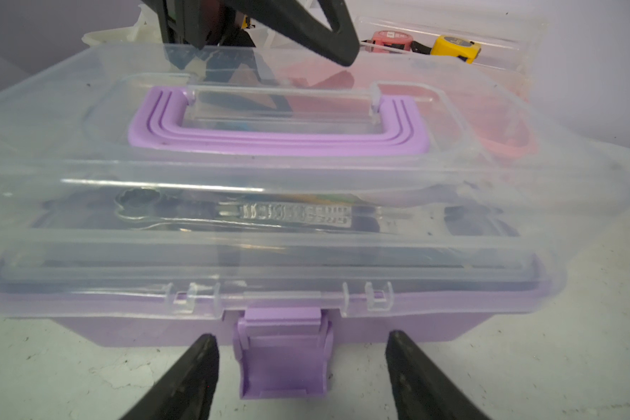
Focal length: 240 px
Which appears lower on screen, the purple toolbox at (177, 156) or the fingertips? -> the fingertips
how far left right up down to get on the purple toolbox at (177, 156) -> 0.045 metres to the left, 0.066 metres up
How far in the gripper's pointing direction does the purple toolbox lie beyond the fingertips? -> about 0.023 metres
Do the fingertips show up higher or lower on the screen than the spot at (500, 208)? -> lower
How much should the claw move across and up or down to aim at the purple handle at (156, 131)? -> 0.054 metres to the left, 0.073 metres up
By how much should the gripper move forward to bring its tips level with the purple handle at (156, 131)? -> about 0.028 metres
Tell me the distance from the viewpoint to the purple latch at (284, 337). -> about 0.106 metres
